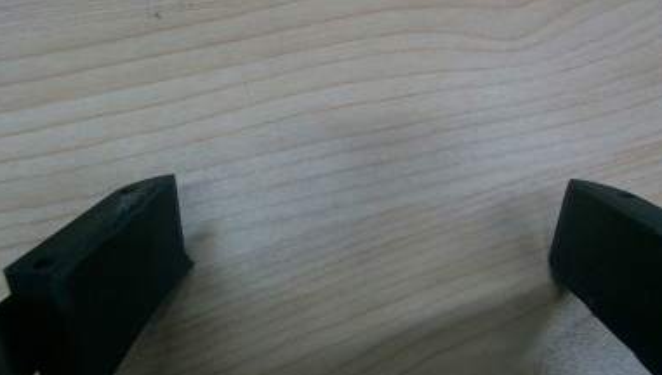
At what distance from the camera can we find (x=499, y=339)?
0.292 feet

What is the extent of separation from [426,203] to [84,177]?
9.6 cm

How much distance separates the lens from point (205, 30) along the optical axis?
0.127 metres

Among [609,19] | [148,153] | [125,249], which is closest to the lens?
[125,249]

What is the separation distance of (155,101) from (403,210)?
0.269 feet

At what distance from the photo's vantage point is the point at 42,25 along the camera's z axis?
0.128m

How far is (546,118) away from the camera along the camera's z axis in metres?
0.113

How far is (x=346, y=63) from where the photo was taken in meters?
0.122

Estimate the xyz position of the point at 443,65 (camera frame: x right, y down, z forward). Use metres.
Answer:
(0.037, -0.040, 0.121)

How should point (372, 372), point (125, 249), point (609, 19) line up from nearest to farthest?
point (125, 249) → point (372, 372) → point (609, 19)

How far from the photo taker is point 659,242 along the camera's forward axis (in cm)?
6.0

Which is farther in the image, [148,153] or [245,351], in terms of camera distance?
[148,153]

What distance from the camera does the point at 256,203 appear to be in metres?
0.103

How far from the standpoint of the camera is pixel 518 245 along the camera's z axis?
98mm

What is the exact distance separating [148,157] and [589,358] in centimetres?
12.4

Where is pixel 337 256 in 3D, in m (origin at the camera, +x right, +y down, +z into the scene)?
(0.002, 0.017, 0.097)

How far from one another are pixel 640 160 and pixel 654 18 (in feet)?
0.199

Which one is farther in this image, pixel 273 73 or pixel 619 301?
pixel 273 73

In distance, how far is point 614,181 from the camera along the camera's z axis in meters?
0.105

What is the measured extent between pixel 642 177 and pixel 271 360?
111 mm

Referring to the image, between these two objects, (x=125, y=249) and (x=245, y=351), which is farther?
(x=245, y=351)

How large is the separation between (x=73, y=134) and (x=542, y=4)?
0.162 meters

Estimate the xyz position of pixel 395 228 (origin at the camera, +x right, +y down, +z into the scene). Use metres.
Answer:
(0.017, 0.011, 0.100)
